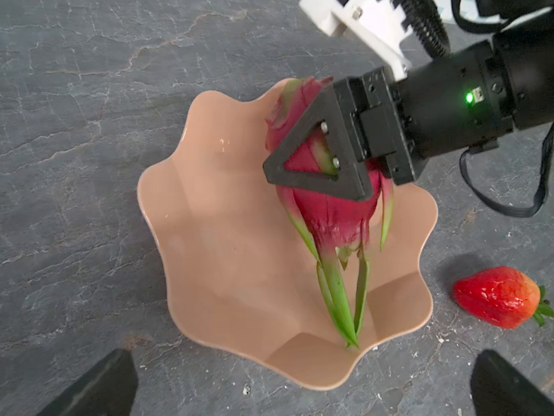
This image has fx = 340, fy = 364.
<question>Would it be false to say the magenta dragon fruit at column 333, row 209 is to the right of the strawberry at column 497, row 298 from the camera's view?</question>
<answer>yes</answer>
<question>If this photo were rotated 90 degrees counterclockwise, would the magenta dragon fruit at column 333, row 209 be below or above the strawberry at column 497, row 298?</question>
<answer>below</answer>
